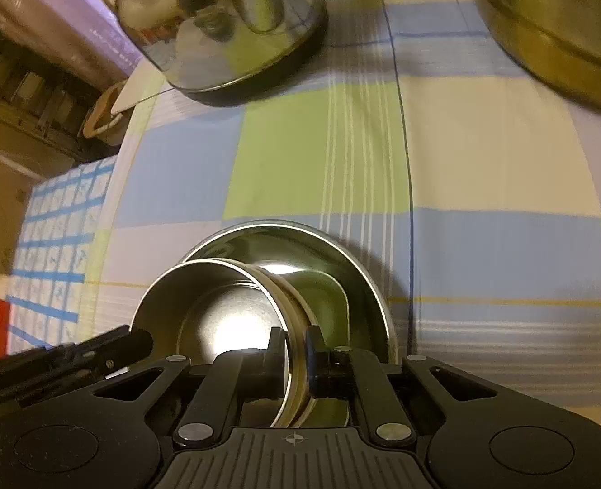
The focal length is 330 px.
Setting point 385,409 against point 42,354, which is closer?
point 385,409

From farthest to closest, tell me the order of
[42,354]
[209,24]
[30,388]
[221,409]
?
[209,24] > [42,354] > [30,388] > [221,409]

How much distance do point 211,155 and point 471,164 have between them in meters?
0.26

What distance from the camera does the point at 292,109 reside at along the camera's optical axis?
0.34 meters

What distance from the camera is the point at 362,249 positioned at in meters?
0.26

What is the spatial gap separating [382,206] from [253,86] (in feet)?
0.66

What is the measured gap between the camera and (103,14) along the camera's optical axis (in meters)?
1.10

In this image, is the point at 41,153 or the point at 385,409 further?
the point at 41,153

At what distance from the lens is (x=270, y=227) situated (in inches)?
10.14

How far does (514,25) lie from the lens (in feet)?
0.68

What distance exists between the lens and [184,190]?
1.163 ft

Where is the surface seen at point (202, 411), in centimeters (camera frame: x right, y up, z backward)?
(-2.0, -3.5, -6.2)

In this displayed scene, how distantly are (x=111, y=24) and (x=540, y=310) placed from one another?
1813 millimetres

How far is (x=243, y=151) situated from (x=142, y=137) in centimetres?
18.9

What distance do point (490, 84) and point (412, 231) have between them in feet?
0.56

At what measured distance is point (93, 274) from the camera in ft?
1.22

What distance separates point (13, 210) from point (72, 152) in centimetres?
66.1

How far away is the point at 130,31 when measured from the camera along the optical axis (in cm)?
28.7

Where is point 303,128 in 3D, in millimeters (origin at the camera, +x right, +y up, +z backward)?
(3, 115, -322)

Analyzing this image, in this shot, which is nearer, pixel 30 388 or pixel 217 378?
pixel 217 378

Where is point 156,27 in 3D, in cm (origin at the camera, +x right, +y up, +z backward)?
(-14.6, 22.4, -27.3)

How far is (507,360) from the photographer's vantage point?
19.3 centimetres

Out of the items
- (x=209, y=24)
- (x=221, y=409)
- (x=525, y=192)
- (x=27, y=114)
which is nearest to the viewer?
(x=221, y=409)
